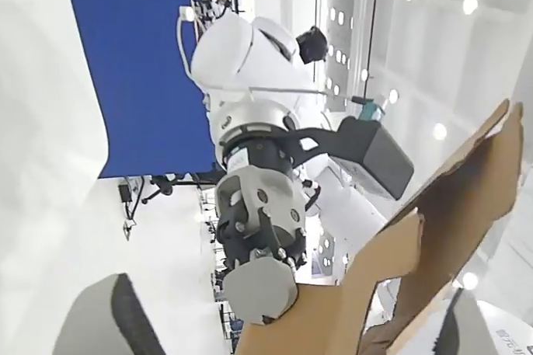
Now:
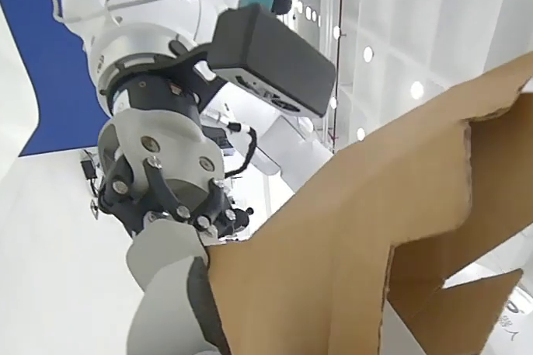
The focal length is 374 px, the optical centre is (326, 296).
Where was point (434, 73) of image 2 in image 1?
[457, 116]
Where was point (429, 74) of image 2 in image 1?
[452, 117]
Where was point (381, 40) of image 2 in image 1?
[406, 83]
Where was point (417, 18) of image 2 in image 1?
[443, 64]
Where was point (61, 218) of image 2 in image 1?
[95, 236]
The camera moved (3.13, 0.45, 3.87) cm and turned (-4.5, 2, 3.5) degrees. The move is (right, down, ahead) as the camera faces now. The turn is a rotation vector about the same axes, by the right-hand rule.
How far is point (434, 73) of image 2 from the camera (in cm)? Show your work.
In image 1: (457, 116)
Lens distortion: too large to triangulate
Depth by eye ≈ 536.3 cm
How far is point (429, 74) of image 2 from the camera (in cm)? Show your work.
In image 1: (452, 117)
Lens distortion: small
With the camera's turn undone = (452, 117) rotated by (4.5, -2, -3.5) degrees = (430, 74)
Parallax in x = 430 - 429 = 1 px, too small to triangulate
Depth by eye ≈ 543.8 cm
